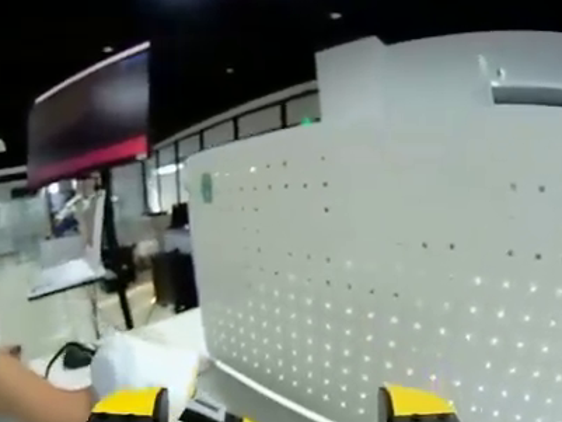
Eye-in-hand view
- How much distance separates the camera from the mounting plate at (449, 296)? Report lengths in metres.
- Relative to the camera, the mounting plate at (449, 296) sits at a depth of 0.22 metres.
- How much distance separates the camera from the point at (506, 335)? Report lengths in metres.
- Relative to the camera, the point at (506, 335) sits at a depth of 0.18 metres.
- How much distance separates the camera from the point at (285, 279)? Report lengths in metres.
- Relative to the camera, the point at (285, 279) sits at a depth of 0.35 metres.
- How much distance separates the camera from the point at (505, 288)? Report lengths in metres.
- Relative to the camera, the point at (505, 288) sits at a depth of 0.18 metres.
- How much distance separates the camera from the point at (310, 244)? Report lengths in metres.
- Relative to the camera, the point at (310, 244) sits at a depth of 0.32 metres.
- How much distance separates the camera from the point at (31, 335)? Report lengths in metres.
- Relative to the camera, the point at (31, 335) sits at a depth of 1.81 metres.
